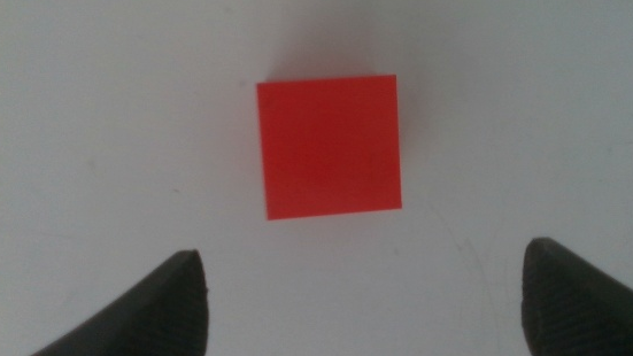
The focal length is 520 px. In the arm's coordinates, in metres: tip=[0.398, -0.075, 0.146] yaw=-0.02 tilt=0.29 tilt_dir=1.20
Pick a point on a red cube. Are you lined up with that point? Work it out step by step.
Red cube: at (329, 145)
Where the gripper would land: (349, 213)
Gap right in the image ≈ -0.005 m
Gap up in the image ≈ 0.025 m
Image right, in the arm's axes = (cos(yaw), sin(yaw)) = (cos(-0.02), sin(-0.02)) = (1.000, -0.020)
Image up, in the arm's axes = (-sin(yaw), cos(yaw)) = (0.020, 1.000)
Move = gap right × image right + gap up × image up = -0.005 × (1.000, -0.020) + 0.025 × (0.020, 1.000) = (-0.005, 0.025) m
Target = tip + move = (0.398, -0.075) + (-0.005, 0.025) = (0.393, -0.050) m
Distance to move = √((-0.005)² + 0.025²) = 0.025 m
Lined up (within 0.02 m)? 0.025 ≥ 0.02, so no
